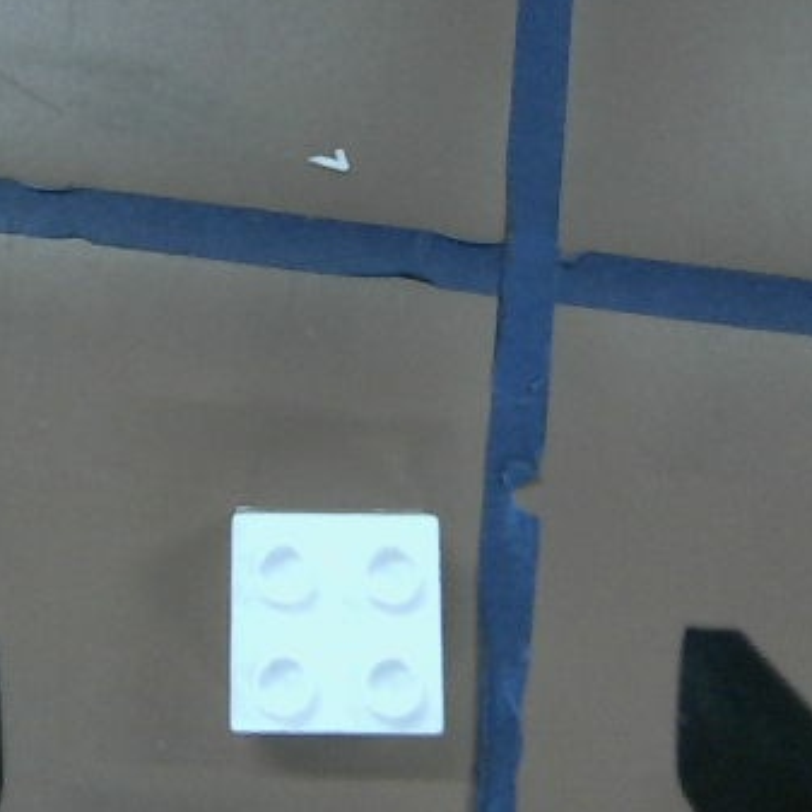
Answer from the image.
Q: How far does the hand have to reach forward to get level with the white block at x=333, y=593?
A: About 0.3 in.
